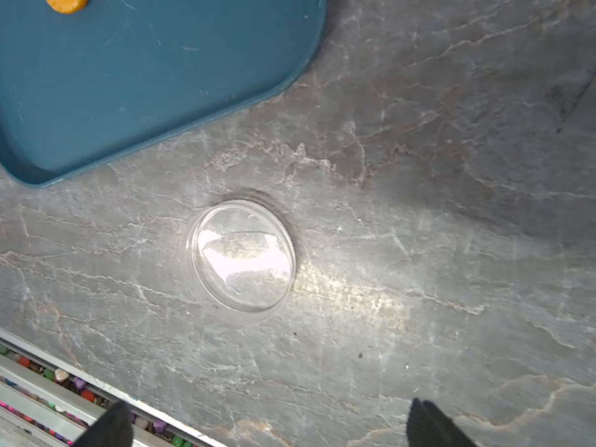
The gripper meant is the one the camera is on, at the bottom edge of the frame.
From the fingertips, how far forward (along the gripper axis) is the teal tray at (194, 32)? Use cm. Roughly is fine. Around 12 cm to go.
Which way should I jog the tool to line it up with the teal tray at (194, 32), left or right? Left, as far as I can tell.
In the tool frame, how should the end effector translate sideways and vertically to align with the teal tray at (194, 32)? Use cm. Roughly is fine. It's 4 cm to the left and 10 cm up in the gripper's frame.
